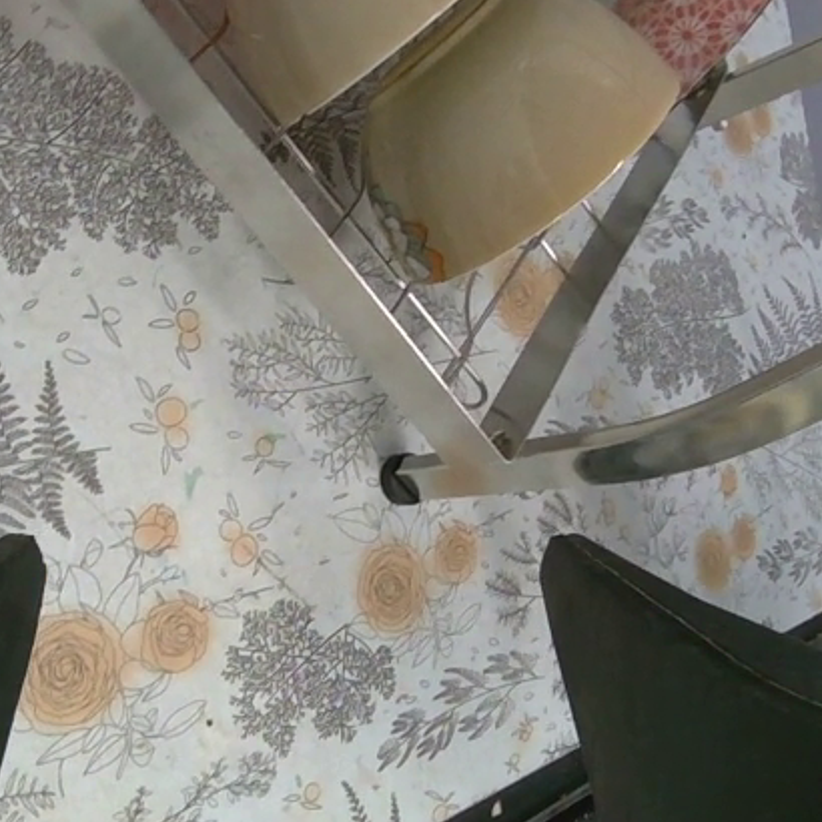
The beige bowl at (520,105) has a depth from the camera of 27.1cm.
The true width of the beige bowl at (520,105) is 6.9cm.
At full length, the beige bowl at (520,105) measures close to 9.7cm.
